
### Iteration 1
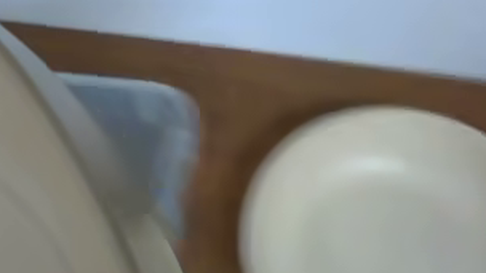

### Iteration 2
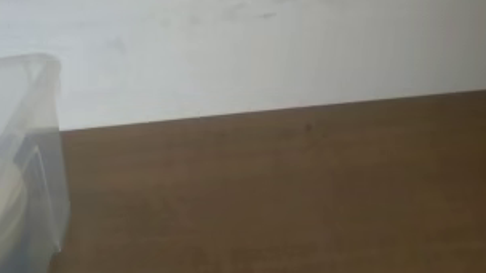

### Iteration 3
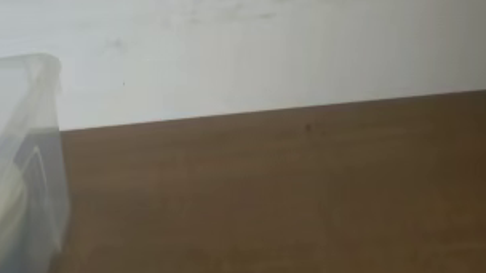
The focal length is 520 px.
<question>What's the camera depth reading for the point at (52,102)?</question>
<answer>37.6 cm</answer>
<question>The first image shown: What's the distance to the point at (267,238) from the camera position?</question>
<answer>36.8 cm</answer>
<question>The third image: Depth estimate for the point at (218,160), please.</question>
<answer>52.7 cm</answer>
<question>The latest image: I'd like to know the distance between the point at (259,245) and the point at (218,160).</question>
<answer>14.5 cm</answer>
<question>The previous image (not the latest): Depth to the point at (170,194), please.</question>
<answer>47.4 cm</answer>
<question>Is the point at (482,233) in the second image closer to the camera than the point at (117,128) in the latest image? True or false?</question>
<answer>True</answer>
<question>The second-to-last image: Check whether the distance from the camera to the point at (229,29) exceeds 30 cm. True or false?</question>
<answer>True</answer>
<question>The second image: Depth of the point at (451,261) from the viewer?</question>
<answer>37.4 cm</answer>
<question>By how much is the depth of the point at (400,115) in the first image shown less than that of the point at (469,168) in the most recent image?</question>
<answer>8.8 cm</answer>
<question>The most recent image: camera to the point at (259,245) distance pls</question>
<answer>40.1 cm</answer>
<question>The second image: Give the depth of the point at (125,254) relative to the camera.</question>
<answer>39.5 cm</answer>
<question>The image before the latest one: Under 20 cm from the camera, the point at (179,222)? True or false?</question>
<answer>False</answer>
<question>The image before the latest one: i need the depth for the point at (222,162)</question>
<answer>52.3 cm</answer>
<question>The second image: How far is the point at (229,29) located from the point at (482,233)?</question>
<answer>33.0 cm</answer>
